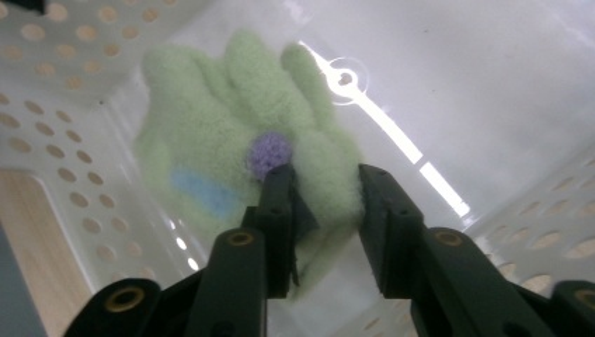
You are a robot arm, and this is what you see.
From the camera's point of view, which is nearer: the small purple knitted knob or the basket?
The small purple knitted knob.

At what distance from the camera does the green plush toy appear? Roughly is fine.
10cm.

